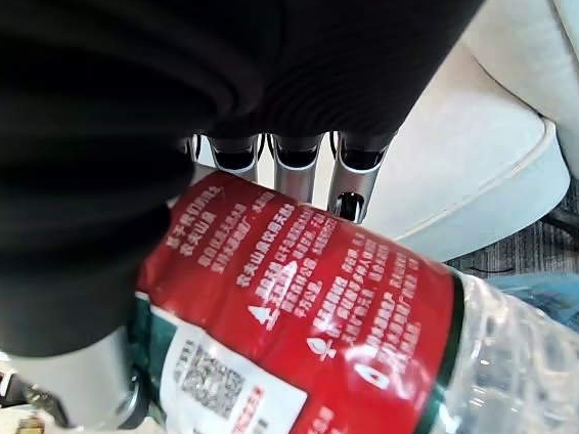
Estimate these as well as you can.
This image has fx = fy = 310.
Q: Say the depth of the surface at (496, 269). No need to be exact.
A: 22 inches.
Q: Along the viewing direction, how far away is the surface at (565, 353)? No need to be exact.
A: 3 inches.
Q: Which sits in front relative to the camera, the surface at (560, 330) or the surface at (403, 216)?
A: The surface at (560, 330).
